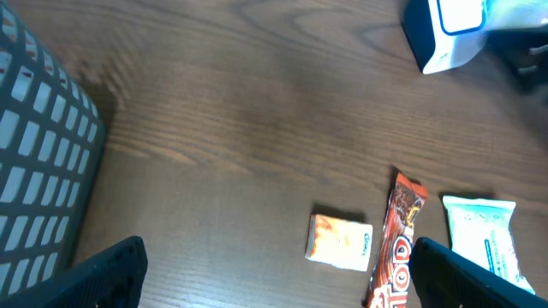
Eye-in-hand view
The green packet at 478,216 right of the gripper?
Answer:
yes
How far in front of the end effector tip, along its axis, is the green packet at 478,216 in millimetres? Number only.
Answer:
214
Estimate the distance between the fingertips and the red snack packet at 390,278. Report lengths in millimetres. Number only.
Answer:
295
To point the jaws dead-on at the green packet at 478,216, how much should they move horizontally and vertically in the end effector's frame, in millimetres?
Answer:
right 261, down 156
